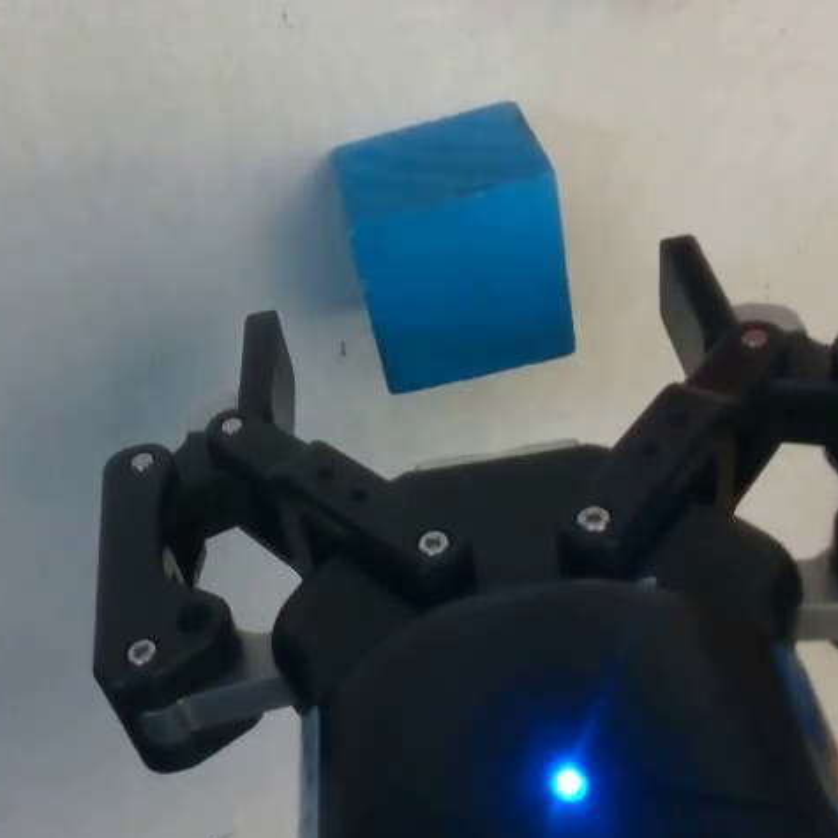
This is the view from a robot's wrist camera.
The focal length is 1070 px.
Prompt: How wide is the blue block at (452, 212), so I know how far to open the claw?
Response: 48 millimetres

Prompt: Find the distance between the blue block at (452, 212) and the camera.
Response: 250 millimetres

